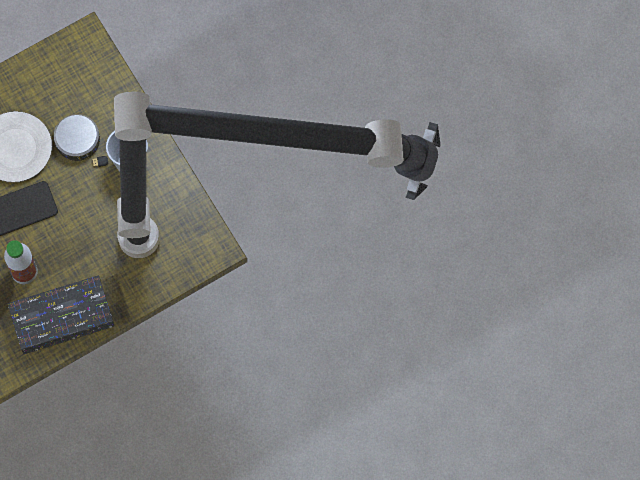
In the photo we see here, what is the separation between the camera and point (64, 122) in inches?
179.24

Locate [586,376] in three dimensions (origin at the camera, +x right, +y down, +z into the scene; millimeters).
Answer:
(590, 302, 5333)

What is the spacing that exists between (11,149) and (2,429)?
94.5 cm

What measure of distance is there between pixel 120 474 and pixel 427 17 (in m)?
1.275

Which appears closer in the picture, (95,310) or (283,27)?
(95,310)

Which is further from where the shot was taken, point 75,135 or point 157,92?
point 157,92

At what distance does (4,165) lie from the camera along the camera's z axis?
179.54 inches

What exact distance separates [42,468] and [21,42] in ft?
3.295

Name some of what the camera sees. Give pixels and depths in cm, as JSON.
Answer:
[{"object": "bottle", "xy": [20, 262], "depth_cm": 438.4}, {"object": "can", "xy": [76, 137], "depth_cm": 454.4}]

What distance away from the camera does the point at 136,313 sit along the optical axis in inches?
176.31

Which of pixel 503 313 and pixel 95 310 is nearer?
pixel 95 310

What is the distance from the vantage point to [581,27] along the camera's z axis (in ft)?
18.301

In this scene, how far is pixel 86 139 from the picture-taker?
4543 millimetres

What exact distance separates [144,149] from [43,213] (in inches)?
22.68

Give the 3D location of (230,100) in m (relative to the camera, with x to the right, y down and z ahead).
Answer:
(-0.205, -0.320, 5.527)

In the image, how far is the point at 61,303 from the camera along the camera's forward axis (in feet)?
14.586

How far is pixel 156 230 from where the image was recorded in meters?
4.490

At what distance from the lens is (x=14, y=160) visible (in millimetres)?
4563
